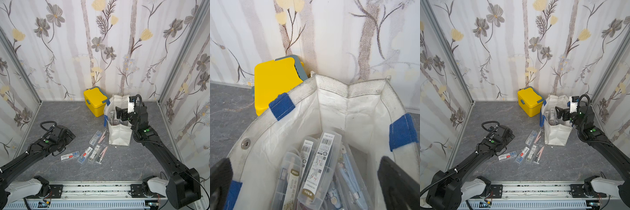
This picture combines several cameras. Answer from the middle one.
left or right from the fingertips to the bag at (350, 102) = right
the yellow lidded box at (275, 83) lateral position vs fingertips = left 80 mm
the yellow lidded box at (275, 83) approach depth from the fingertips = 321 mm
